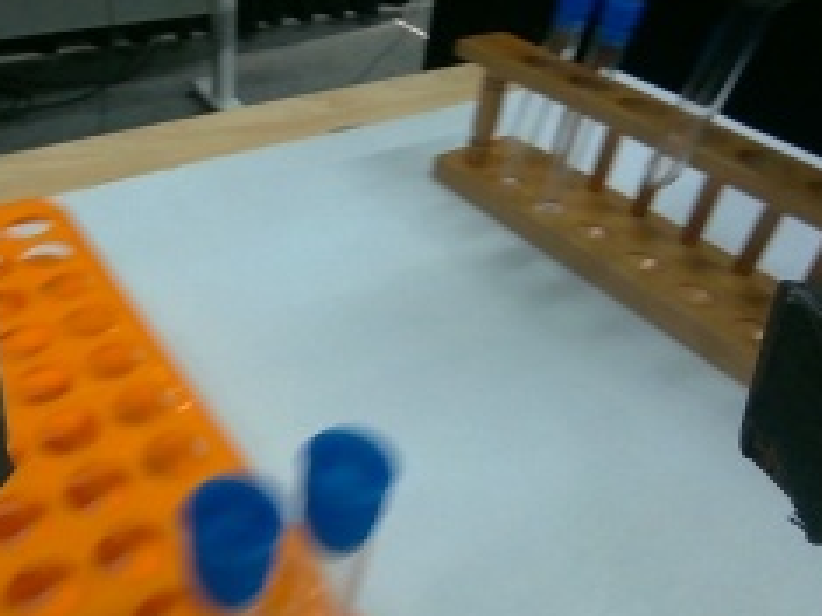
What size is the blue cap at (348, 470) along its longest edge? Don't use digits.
Two centimetres.
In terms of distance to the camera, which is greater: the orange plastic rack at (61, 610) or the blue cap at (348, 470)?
The orange plastic rack.
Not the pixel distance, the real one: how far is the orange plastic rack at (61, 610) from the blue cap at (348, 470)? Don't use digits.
Nine centimetres.
